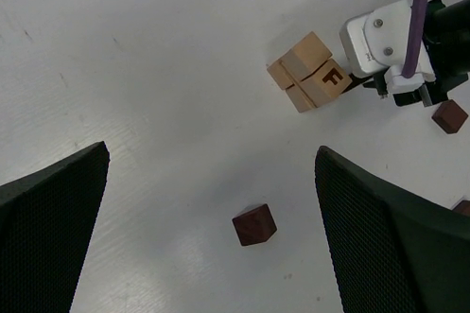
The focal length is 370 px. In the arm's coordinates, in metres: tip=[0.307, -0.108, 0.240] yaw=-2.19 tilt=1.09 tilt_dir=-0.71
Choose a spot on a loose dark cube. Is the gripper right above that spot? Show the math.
Loose dark cube: at (253, 223)
Where the gripper would land: (178, 170)
Error right in the picture ≈ 0.077 m
Error up in the picture ≈ -0.052 m
Picture right, in the arm's axes = (cos(yaw), sin(yaw)) = (cos(-2.19), sin(-2.19)) = (-0.580, -0.814)
Picture up, in the arm's axes = (-sin(yaw), cos(yaw)) = (0.814, -0.580)
Move = error right * picture right + error up * picture up = 0.077 * (-0.580, -0.814) + (-0.052) * (0.814, -0.580) = (-0.087, -0.033) m
Goal = tip + move = (0.307, -0.108) + (-0.087, -0.033) = (0.220, -0.141) m
Length of the move = sqrt((-0.087)^2 + (-0.033)^2) = 0.093 m
Lined up (within 0.02 m)? 0.093 >= 0.02, so no
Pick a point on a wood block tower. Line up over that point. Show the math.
Wood block tower: at (308, 72)
Where the gripper would land: (178, 170)
Error right in the picture ≈ 0.112 m
Error up in the picture ≈ 0.089 m
Picture right, in the arm's axes = (cos(yaw), sin(yaw)) = (cos(-2.19), sin(-2.19)) = (-0.580, -0.814)
Picture up, in the arm's axes = (-sin(yaw), cos(yaw)) = (0.814, -0.580)
Move = error right * picture right + error up * picture up = 0.112 * (-0.580, -0.814) + 0.089 * (0.814, -0.580) = (0.007, -0.143) m
Goal = tip + move = (0.307, -0.108) + (0.007, -0.143) = (0.314, -0.251) m
Length of the move = sqrt(0.007^2 + (-0.143)^2) = 0.143 m
Already lined up (within 0.02 m)? 0.143 >= 0.02, so no
